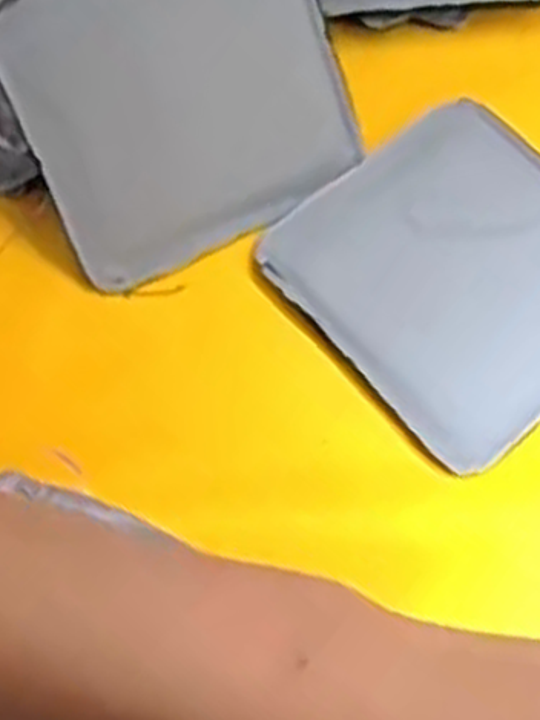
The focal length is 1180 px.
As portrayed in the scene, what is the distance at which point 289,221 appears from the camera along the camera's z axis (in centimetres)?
48.0

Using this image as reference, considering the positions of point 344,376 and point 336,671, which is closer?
point 336,671

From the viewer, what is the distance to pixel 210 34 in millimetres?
454

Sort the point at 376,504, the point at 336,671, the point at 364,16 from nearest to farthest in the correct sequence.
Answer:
the point at 336,671 < the point at 376,504 < the point at 364,16

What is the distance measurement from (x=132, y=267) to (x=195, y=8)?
0.106 meters

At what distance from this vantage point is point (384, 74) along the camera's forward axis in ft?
1.673

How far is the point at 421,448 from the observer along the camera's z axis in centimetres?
45.1

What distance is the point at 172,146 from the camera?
46.6 centimetres

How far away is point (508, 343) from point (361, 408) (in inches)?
2.49

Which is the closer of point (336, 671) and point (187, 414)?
point (336, 671)

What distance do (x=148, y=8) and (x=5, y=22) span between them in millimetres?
55

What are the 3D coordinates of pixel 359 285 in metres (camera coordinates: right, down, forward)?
(0.036, -0.030, 0.469)

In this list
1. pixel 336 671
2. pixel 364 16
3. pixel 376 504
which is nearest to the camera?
pixel 336 671

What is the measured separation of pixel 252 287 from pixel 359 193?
0.200ft

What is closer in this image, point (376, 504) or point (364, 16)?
point (376, 504)

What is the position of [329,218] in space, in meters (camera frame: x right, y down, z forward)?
(0.024, -0.058, 0.481)

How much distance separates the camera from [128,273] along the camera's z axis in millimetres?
475

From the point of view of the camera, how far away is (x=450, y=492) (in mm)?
446

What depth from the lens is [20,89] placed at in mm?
440

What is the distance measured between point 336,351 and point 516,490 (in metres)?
0.086

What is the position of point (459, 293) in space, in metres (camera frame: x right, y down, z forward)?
(0.075, -0.027, 0.470)

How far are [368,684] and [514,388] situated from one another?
279 mm

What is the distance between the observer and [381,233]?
1.574 feet
